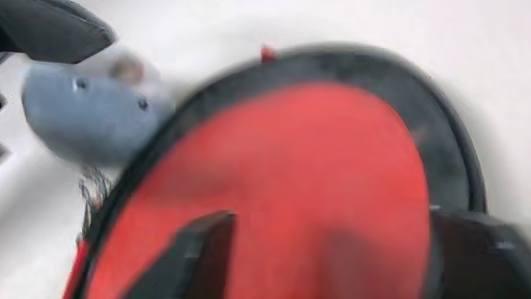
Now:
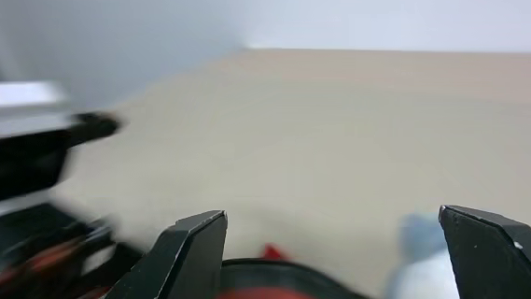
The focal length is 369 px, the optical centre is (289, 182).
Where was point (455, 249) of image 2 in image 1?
on the gripper
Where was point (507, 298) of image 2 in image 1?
on the gripper
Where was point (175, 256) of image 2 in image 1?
on the gripper
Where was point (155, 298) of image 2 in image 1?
on the gripper
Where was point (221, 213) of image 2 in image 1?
on the gripper
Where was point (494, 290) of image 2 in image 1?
on the gripper
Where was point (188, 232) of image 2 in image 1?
on the gripper
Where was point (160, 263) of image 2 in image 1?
on the gripper
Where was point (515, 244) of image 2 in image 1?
on the gripper
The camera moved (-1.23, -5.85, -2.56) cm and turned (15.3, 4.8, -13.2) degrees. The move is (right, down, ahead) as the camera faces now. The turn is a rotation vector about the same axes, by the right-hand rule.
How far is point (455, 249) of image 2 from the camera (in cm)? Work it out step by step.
Match in image 1: it moves with the camera, so can't triangulate
Depth by eye ≈ 9.4 cm
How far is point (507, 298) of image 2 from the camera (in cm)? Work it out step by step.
Match in image 1: it moves with the camera, so can't triangulate
Depth by eye ≈ 7.1 cm
